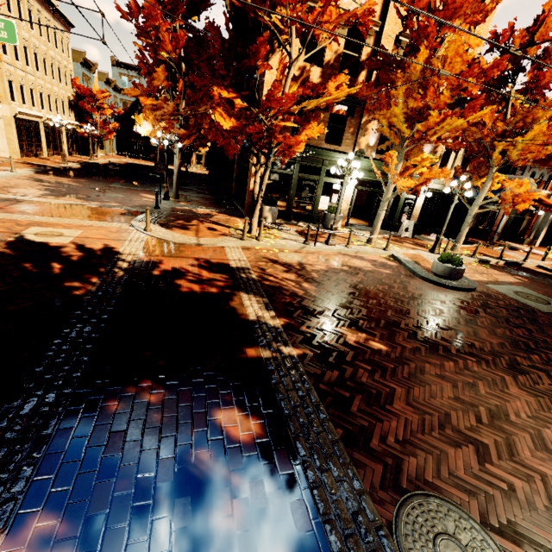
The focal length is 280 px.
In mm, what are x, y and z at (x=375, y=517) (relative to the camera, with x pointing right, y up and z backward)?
(959, -2320, -2656)

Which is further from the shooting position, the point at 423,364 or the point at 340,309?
the point at 340,309

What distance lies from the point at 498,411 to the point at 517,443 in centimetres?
57

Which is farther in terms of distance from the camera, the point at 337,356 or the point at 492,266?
the point at 492,266

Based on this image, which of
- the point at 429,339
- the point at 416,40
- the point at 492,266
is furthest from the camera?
the point at 492,266

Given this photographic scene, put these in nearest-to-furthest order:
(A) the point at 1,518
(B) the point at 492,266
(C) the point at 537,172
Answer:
(A) the point at 1,518
(B) the point at 492,266
(C) the point at 537,172

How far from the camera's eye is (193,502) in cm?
253

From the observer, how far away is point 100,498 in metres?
2.45

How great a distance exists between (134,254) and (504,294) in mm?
12328

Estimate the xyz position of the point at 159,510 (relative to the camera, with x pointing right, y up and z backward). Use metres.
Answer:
(-1.02, -2.07, -2.44)

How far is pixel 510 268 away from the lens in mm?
13945

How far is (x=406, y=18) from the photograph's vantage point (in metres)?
11.0

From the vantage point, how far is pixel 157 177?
1063 inches

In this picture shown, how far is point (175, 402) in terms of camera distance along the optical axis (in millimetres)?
3494

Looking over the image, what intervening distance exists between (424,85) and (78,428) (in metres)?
12.6

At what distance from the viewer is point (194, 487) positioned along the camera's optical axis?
264 centimetres

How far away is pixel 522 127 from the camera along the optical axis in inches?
517

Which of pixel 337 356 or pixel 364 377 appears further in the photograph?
pixel 337 356

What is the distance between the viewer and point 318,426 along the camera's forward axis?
3.50m

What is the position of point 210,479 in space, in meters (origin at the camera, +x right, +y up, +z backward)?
(-0.65, -2.01, -2.73)

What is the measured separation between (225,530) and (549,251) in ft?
72.0

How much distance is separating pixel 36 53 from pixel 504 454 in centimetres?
3906

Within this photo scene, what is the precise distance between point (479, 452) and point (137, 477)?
4.05 metres
